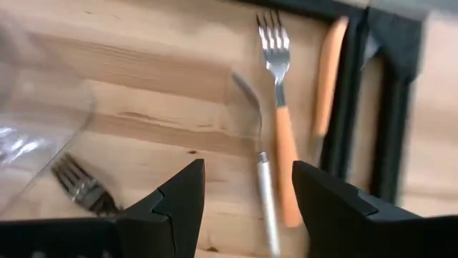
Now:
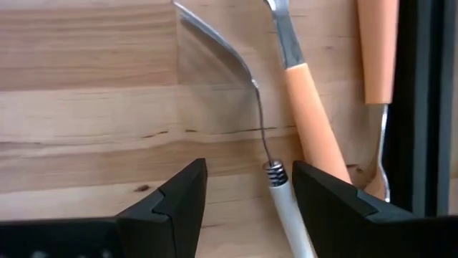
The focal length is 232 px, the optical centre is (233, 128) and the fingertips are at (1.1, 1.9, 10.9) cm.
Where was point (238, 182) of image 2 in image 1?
[241, 160]
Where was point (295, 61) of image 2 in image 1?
[282, 105]
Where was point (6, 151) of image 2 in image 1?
[132, 116]
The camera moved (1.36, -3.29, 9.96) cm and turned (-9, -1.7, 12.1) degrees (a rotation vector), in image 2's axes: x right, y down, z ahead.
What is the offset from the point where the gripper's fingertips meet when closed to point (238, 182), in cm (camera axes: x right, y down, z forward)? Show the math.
In image 1: (241, 160)
Lens distortion: small
Corrected for the turn = (241, 160) rotated by (9, 1.7, -12.1) degrees = (250, 121)
Disparity in y = 121 − 182 = -61 px
Pixels from centre = 121 − 128 = -7 px
Depth = (focal length × move down − pixels from centre × move ahead) ÷ disparity = (232 × (-3.29) − (-7) × 9.96) ÷ (-61) = (-763.28 − (-69.72)) ÷ (-61) = -693.56 ÷ (-61) = 11.4 cm
Right of the camera = (x − centre x) × depth ÷ focal length = (238 − 233) × 11.4 ÷ 232 = 0.2 cm
Down from the camera = (y − centre y) × depth ÷ focal length = (182 − 128) × 11.4 ÷ 232 = 2.7 cm
Offset = (right, down, depth) − fingertips = (0.2, 2.7, 11.4) − (1.1, 1.9, 10.9) = (-0.9, 0.8, 0.5) cm
Would closing now pinch that exact spot? yes
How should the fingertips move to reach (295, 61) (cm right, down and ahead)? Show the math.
In image 1: (282, 105)
Lens distortion: small, but the point shifts too little to triangulate reliably
Depth ≈ 10.5 cm
Right of the camera = (x − centre x) × depth ÷ focal length = (295 − 233) × 10.5 ÷ 232 = 2.8 cm
Down from the camera = (y − centre y) × depth ÷ focal length = (61 − 128) × 10.5 ÷ 232 = -3.0 cm
Offset = (right, down, depth) − fingertips = (2.8, -3.0, 10.5) − (1.1, 1.9, 10.9) = (1.7, -4.9, -0.4) cm
Would closing now pinch that exact spot? no
